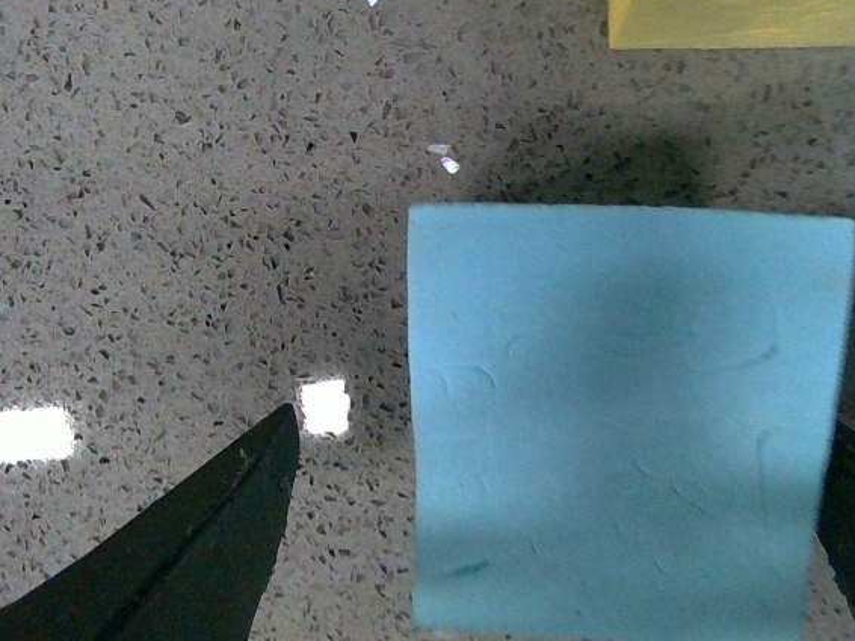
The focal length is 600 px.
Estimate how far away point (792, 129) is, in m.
0.12
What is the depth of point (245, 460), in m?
0.08
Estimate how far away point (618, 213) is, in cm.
7.1
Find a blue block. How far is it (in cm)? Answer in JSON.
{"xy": [627, 414], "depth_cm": 7.4}
